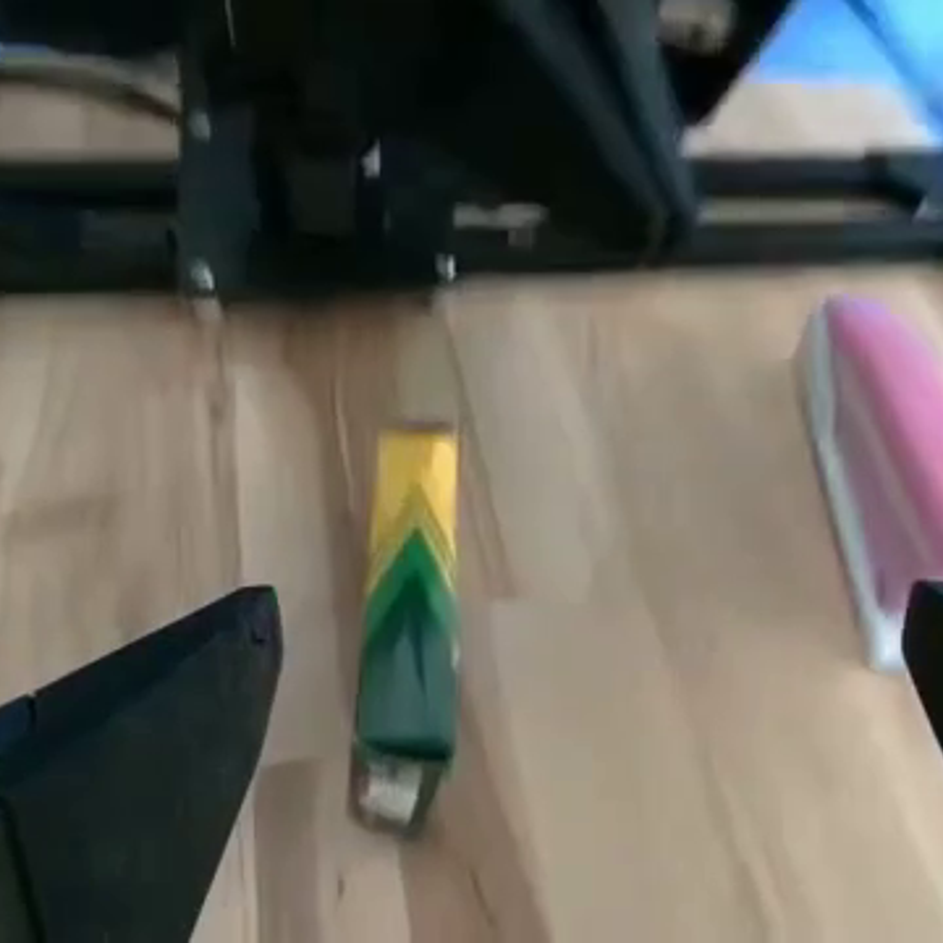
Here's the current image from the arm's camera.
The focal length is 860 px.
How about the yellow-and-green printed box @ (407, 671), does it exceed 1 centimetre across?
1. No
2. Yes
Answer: 2. Yes
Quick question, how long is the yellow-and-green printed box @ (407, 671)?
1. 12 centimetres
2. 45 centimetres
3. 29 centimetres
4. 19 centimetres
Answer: 1. 12 centimetres
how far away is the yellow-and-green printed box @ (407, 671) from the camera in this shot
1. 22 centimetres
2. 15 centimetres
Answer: 1. 22 centimetres
